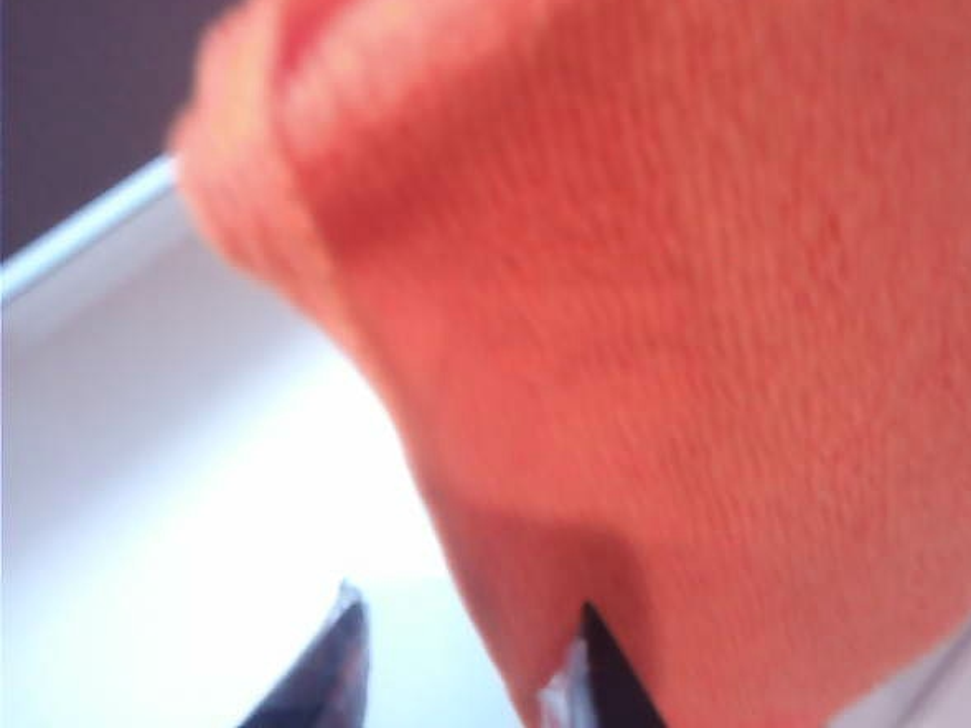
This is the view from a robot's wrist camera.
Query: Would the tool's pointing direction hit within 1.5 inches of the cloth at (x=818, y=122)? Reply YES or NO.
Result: NO
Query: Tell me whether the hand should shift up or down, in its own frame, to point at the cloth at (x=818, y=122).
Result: up
